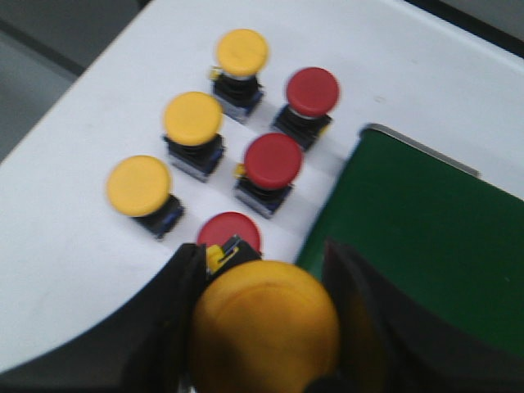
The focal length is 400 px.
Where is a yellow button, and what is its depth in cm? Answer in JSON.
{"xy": [264, 323], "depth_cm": 9.9}
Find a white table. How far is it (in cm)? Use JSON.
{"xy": [66, 237], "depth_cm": 30.0}
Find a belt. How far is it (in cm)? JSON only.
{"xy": [426, 237], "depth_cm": 24.8}
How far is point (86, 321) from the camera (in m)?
0.282
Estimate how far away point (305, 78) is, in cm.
27.4
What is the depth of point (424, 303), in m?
0.234
